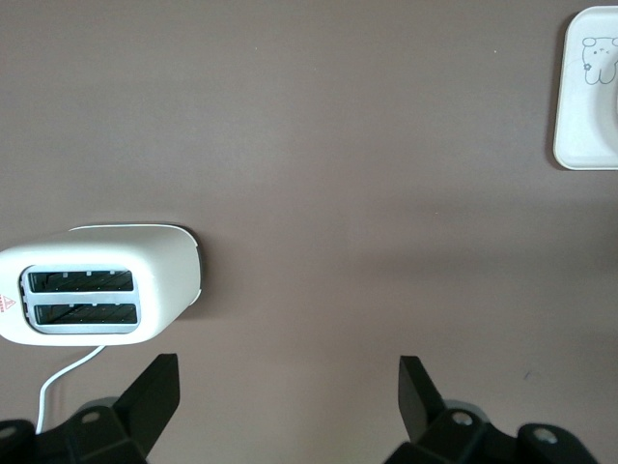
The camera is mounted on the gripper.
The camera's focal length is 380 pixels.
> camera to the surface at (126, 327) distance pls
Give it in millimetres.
461 millimeters
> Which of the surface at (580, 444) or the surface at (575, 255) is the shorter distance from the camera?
the surface at (580, 444)
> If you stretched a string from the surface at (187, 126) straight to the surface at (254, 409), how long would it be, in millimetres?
482 millimeters
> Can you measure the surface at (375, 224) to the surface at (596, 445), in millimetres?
544 millimeters
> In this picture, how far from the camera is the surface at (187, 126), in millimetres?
566 millimeters
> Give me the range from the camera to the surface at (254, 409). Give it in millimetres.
647 millimeters
